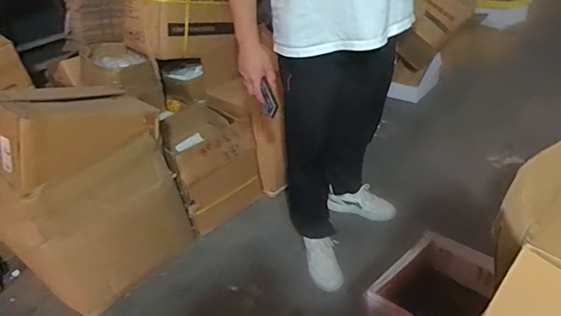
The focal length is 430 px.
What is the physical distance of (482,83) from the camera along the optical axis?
2.115 metres

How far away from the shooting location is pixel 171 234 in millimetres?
1580

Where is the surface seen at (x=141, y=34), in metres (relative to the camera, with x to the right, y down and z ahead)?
(-0.531, -0.470, 1.661)

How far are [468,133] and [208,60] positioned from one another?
51.99 inches

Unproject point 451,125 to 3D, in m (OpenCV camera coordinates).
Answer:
(0.885, -0.169, 2.227)

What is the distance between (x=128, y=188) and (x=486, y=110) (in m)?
1.695

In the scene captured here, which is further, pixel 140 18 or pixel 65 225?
pixel 140 18

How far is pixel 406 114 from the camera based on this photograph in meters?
2.412

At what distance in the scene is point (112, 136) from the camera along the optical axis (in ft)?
4.212

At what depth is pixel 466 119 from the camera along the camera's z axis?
2176mm

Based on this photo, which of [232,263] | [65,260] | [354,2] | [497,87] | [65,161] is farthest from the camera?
[497,87]

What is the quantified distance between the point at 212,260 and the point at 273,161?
467 millimetres

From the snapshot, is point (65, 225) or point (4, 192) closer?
point (65, 225)

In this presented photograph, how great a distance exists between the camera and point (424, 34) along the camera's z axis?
2.294 m

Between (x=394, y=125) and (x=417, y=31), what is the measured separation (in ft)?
1.689

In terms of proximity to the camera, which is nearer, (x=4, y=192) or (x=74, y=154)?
(x=74, y=154)

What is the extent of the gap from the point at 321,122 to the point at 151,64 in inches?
28.84

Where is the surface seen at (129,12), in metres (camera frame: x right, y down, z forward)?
(-0.581, -0.561, 1.674)

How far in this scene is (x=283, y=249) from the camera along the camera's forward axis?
5.129 ft

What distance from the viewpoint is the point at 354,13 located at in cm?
104.4

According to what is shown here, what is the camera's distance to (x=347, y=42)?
3.574 ft

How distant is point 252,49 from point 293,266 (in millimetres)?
781

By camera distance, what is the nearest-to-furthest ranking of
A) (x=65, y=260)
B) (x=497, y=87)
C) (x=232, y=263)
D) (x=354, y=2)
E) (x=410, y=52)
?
(x=354, y=2) → (x=65, y=260) → (x=232, y=263) → (x=497, y=87) → (x=410, y=52)
